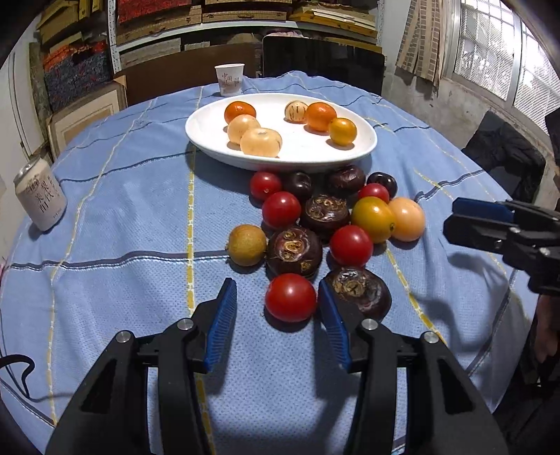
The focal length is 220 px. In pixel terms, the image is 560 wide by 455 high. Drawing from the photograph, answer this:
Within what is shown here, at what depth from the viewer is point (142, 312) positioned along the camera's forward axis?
4.76 inches

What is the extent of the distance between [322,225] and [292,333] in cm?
7.9

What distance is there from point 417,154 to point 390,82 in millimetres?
1648

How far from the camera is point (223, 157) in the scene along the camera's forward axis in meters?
0.191

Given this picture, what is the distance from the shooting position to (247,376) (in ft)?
0.335

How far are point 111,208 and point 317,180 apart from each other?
0.226m

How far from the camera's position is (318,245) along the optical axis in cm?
14.2

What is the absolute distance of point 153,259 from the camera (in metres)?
0.148

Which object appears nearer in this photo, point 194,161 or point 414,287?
point 414,287

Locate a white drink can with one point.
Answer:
(40, 194)

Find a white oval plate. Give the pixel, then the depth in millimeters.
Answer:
[210,135], 261 millimeters

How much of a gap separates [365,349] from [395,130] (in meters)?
0.413

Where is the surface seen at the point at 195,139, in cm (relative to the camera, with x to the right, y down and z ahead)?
(-8.5, -9.5, 19.9)

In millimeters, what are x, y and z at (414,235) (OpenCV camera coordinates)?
(117, 4, 157)

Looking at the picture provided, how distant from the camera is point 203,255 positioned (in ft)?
0.513

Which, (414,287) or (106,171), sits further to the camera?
(106,171)

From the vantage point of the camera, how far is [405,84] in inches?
45.46

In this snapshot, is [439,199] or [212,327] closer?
[212,327]

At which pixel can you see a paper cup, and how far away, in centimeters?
[229,79], 41.2 centimeters

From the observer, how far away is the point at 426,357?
0.051 metres
